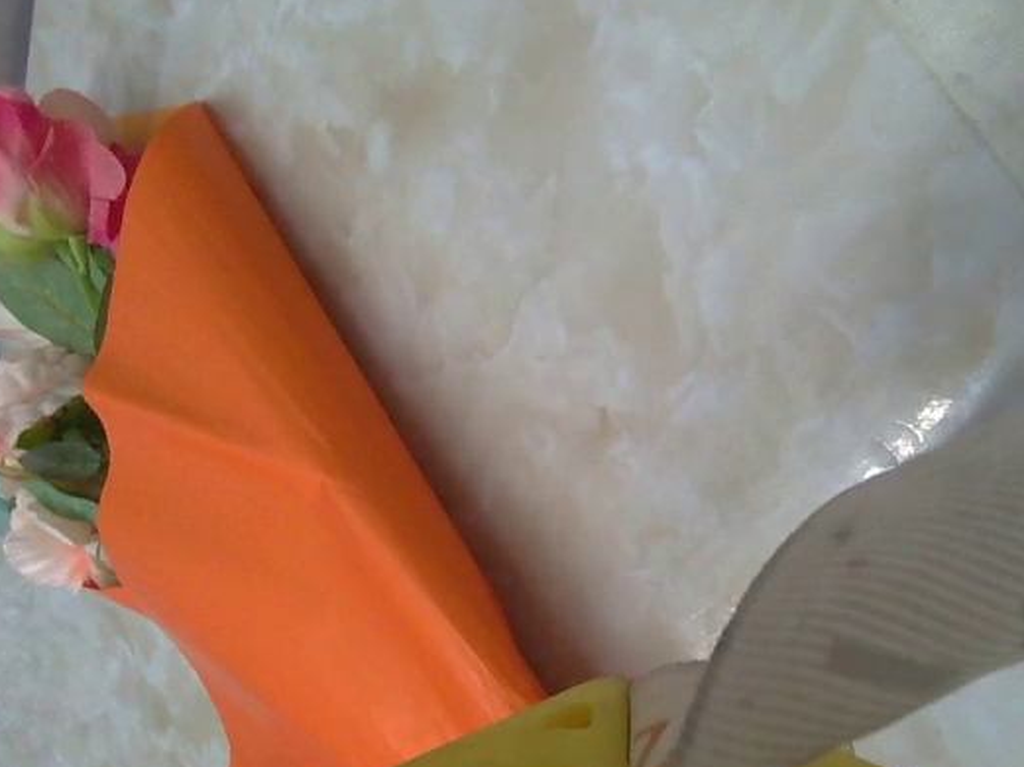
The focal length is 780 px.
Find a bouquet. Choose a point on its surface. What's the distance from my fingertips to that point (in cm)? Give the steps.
Where the fingertips would meet: at (624, 719), depth ≈ 9.3 cm
Bouquet: at (61, 172), depth ≈ 29.6 cm
Forward = object depth - fingertip depth = 29.6 - 9.3 = 20.3 cm
Right of the fingertips ≈ -21.7 cm
Down from the fingertips ≈ -13.4 cm
Straight-line distance = √(forward² + right² + down²) = √(20.3² + (-21.7)² + (-13.4)²) = 32.6 cm
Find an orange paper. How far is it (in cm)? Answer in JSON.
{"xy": [276, 528], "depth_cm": 27.1}
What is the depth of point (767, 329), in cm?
22.7
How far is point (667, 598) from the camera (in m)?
0.268
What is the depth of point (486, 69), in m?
0.251
